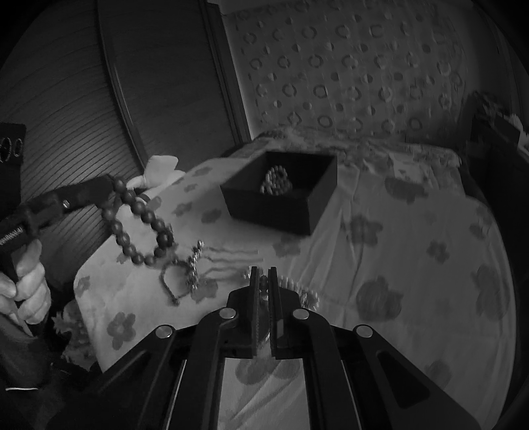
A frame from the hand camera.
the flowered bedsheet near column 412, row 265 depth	0.179 m
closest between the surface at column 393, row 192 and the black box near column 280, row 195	the black box near column 280, row 195
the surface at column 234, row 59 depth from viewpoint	1.697 m
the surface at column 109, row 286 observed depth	0.239 m
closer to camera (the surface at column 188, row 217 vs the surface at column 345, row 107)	the surface at column 188, row 217
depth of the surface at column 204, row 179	0.438 m
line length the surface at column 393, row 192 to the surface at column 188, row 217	0.343 m
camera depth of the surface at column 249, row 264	0.232 m
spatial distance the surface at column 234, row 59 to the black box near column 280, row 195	2.333 m
